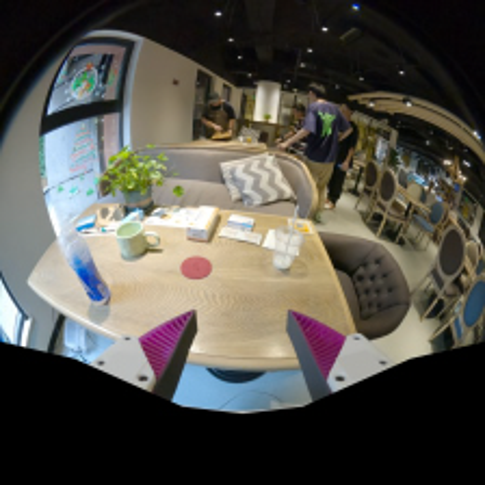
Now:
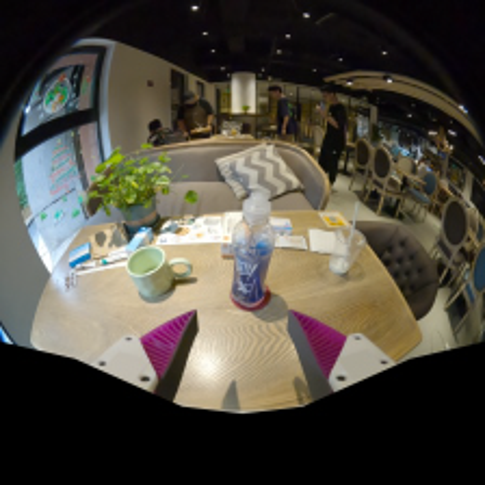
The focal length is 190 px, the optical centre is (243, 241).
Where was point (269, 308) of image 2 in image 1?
[207, 280]
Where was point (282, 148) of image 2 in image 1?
[282, 159]
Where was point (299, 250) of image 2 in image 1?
[251, 243]
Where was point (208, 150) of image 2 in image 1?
[216, 153]
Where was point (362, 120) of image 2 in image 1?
[383, 143]
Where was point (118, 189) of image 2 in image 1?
[123, 176]
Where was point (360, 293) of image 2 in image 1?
[294, 288]
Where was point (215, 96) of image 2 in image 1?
[240, 101]
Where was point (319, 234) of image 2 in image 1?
[276, 235]
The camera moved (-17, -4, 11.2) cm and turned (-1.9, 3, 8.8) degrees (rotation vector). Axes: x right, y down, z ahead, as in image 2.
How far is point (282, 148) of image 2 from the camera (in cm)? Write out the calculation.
In image 1: (282, 159)
Lens distortion: too large to triangulate
Depth ≈ 140.2 cm
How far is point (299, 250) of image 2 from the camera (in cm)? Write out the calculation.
In image 1: (251, 243)
Lens distortion: small
Corrected for the turn = (251, 243) rotated by (1.9, -3, -8.8) degrees = (241, 236)
Parallax in x = 241 − 299 = -58 px
Pixels from centre = 241 − 243 = -2 px
Depth = (focal length × move right − pixels from centre × move ahead) ÷ parallax = (190 × (-17) − (-2) × 11.2) ÷ (-58) = (-3230 − (-22.4)) ÷ (-58) = -3207.6 ÷ (-58) = 55.3 cm
